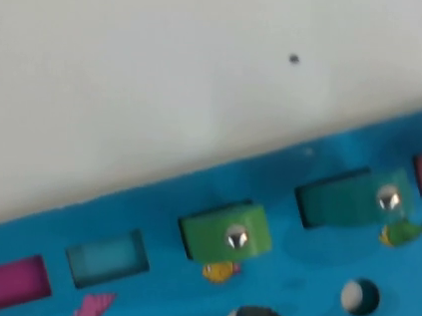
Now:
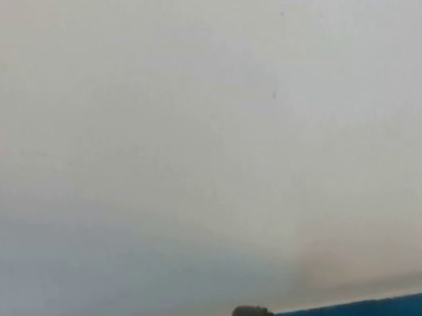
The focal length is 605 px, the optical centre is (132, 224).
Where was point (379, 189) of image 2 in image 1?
[251, 84]
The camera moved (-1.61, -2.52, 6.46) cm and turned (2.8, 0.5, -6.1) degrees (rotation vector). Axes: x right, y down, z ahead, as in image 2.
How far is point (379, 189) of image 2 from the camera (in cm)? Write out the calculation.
In image 1: (251, 84)
Lens distortion: small
Without the rotation = (251, 84) rotated by (-2.8, -0.5, 6.1) degrees = (257, 128)
Parallax in x = 257 - 379 = -122 px
Pixels from centre = 257 - 132 = 125 px
Depth = (focal length · move right - pixels from centre · move ahead) / parallax = (605 · (-1.61) - 125 · 6.46) / (-122) = (-974.05 - 807.5) / (-122) = -1781.55 / (-122) = 14.6 cm
